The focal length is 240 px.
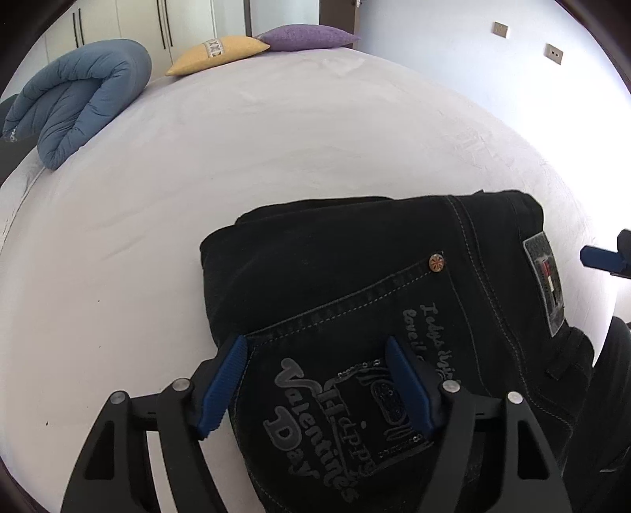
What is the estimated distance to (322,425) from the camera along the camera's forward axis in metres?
0.105

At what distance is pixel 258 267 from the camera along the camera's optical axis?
14.7cm

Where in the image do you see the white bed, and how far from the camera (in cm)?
[236,157], 28.1 cm

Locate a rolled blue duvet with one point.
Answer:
(75, 94)

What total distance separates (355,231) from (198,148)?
0.952 ft

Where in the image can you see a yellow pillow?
(217, 49)

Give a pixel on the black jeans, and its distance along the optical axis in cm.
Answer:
(355, 284), 13.9 cm

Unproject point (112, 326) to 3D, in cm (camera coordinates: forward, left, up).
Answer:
(17.3, 19.7, -5.7)

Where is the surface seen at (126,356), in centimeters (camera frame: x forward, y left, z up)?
(16.1, 16.8, -7.9)

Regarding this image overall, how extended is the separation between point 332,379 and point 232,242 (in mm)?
113

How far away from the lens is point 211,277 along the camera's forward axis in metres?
0.159

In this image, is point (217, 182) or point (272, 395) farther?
point (217, 182)

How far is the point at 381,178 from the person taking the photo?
0.823 feet

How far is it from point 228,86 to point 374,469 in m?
0.696

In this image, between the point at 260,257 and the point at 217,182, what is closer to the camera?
the point at 260,257

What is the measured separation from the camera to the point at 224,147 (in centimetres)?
29.6

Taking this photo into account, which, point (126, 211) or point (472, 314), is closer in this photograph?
point (472, 314)

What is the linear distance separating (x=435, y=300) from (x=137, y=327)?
9.43 inches

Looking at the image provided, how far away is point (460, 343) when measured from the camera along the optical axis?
11.9 centimetres

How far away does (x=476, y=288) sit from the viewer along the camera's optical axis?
132mm

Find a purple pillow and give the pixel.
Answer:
[308, 38]

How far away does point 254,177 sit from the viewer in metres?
0.258
